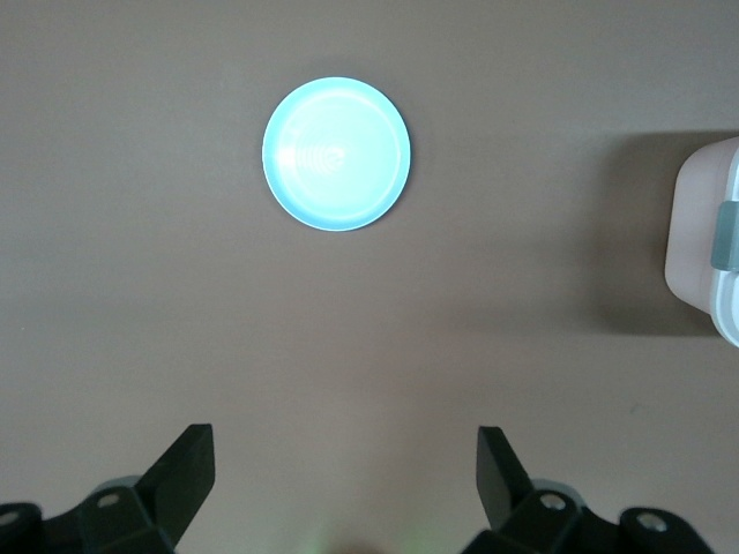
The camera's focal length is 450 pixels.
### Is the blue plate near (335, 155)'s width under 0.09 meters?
nope

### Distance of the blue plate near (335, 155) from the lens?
roughly 0.564 meters

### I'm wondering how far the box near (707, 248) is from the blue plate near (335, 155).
roughly 0.427 meters

